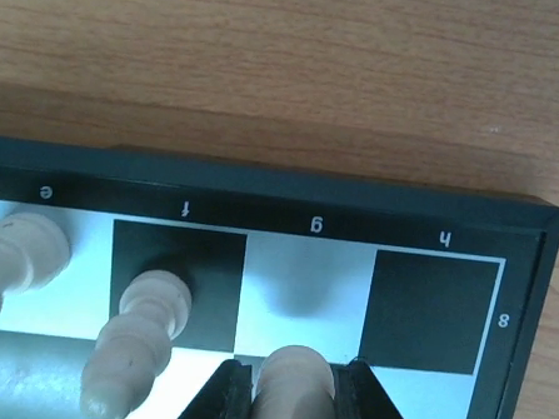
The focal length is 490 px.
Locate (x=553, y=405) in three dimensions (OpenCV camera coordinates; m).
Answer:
(0.085, 0.061, 0.148)

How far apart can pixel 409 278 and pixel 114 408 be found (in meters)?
0.07

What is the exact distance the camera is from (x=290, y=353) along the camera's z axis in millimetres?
98

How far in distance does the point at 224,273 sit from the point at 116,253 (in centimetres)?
2.6

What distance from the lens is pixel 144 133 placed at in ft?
0.42

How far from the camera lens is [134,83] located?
125mm

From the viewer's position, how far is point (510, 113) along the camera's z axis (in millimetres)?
128

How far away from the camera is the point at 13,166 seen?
112 mm

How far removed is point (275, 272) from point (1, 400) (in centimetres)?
7.8

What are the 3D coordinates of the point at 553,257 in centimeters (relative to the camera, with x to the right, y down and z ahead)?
(6.9, 1.2, 12.1)

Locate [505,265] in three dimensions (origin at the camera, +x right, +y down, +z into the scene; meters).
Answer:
(0.056, 0.014, 0.120)

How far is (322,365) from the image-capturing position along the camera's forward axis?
0.10 meters

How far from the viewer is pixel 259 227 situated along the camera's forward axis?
116 mm

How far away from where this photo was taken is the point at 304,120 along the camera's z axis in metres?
0.13

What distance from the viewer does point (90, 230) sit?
11.6 centimetres

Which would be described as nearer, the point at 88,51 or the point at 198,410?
the point at 198,410

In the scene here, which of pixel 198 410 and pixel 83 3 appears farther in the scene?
pixel 83 3

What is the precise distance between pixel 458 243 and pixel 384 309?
0.02m

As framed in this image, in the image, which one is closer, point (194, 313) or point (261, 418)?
point (261, 418)

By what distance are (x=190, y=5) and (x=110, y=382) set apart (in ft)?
0.29

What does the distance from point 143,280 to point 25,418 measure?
52 millimetres
